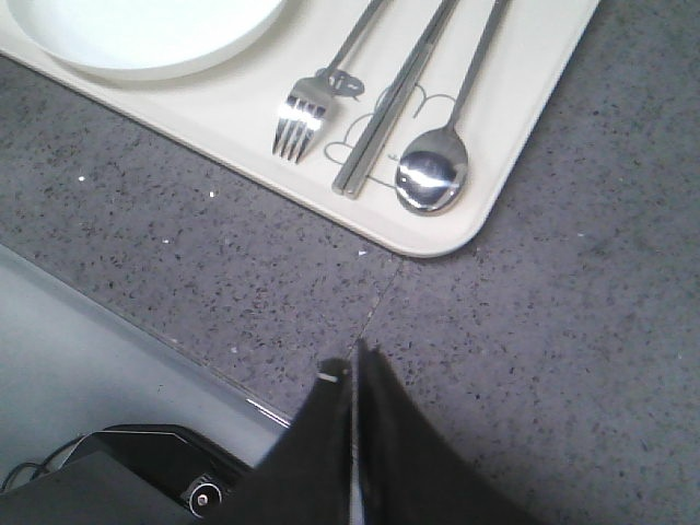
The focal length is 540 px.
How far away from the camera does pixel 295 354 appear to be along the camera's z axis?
0.256 meters

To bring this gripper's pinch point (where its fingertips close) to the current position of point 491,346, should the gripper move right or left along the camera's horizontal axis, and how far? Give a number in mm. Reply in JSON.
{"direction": "right", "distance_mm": 66}

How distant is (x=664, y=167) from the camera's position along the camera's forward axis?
29.4 centimetres

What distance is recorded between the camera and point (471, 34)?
33.4 centimetres

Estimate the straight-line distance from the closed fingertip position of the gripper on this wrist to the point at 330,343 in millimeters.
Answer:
142

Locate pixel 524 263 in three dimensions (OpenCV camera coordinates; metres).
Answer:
(0.090, 0.007, 0.273)

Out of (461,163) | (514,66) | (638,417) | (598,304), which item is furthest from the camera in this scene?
(514,66)

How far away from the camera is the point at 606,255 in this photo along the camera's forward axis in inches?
10.76

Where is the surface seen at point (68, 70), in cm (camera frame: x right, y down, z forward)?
(-16.7, -10.8, 32.7)

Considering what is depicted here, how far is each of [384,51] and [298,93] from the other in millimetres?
65

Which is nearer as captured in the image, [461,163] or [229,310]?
[229,310]

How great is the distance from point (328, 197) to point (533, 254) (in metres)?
0.110

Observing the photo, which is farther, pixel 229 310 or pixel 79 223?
pixel 79 223

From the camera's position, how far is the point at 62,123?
31.4 cm

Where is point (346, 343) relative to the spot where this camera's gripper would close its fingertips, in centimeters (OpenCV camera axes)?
(-0.3, 1.3, 14.1)

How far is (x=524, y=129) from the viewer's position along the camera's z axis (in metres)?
0.295

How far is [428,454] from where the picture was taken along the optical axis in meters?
0.076

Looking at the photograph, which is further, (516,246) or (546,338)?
(516,246)

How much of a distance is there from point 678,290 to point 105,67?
32.6cm

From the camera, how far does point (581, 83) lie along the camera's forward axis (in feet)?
1.045

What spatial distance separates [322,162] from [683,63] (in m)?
0.224

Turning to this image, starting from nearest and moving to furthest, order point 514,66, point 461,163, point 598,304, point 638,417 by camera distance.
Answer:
point 638,417 → point 598,304 → point 461,163 → point 514,66

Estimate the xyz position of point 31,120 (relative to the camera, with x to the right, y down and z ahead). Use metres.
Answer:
(-0.183, -0.075, 0.315)

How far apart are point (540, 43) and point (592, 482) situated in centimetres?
24.6

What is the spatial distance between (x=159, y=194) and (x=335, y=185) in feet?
0.316

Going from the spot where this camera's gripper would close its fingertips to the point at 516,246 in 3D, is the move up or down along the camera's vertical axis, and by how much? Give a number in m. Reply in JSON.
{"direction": "up", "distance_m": 0.034}

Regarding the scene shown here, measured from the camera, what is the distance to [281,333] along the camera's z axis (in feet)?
0.855
